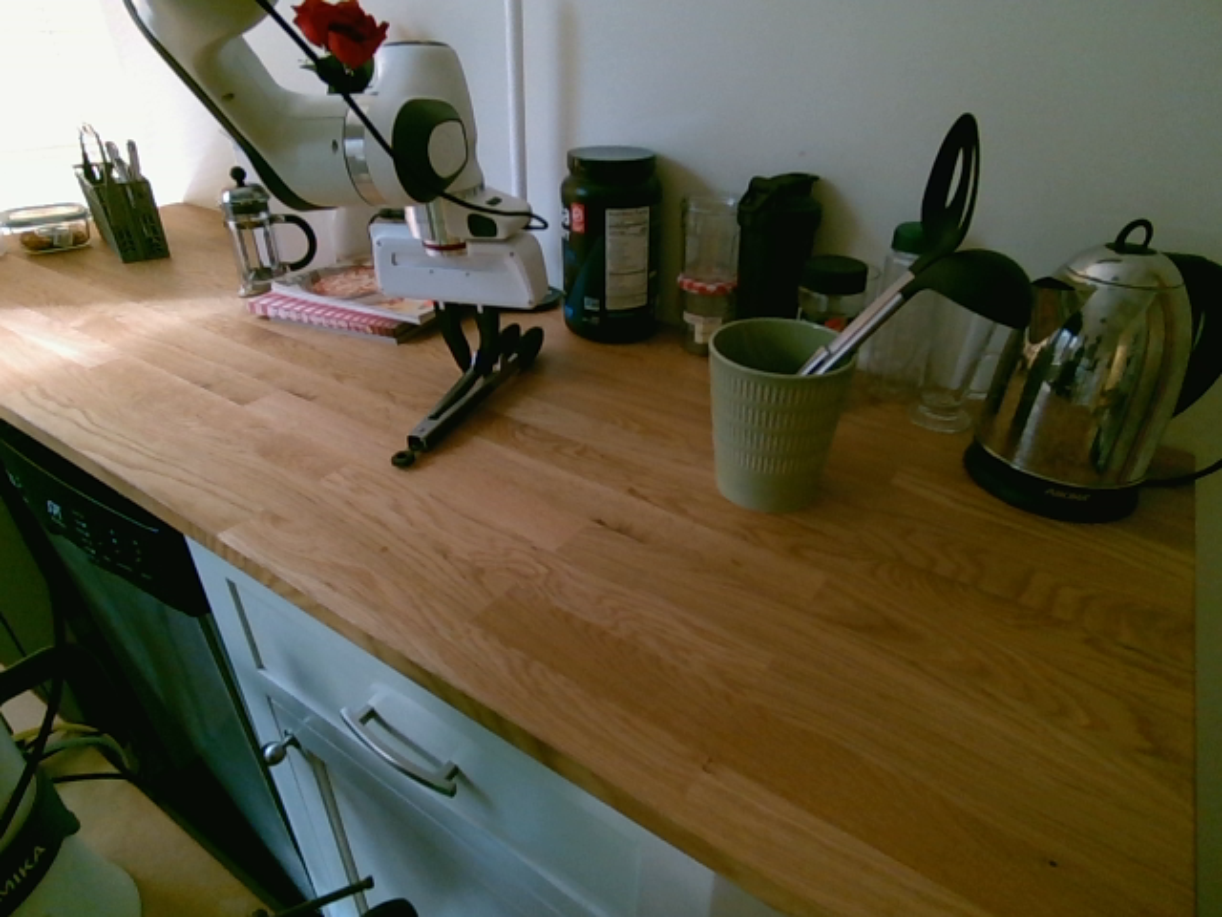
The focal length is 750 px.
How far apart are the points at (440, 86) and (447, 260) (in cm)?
17.5
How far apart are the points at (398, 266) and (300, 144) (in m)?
0.20
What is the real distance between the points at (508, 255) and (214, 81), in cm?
28.6
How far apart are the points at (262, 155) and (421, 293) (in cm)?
22.2
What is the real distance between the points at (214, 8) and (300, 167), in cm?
19.3
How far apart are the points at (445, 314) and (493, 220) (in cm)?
14.7
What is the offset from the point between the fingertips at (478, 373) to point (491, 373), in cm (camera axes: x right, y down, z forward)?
1.9, 0.2, -1.8
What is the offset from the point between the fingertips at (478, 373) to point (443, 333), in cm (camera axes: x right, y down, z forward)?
-3.4, -4.3, -2.9
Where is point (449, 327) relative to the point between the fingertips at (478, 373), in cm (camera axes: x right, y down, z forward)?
-2.6, -4.8, -3.7
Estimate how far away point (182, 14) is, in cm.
47.0
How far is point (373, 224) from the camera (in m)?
0.82
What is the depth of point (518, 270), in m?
0.77
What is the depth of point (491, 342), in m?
0.85
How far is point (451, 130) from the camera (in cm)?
66.9
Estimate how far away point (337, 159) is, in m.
0.64
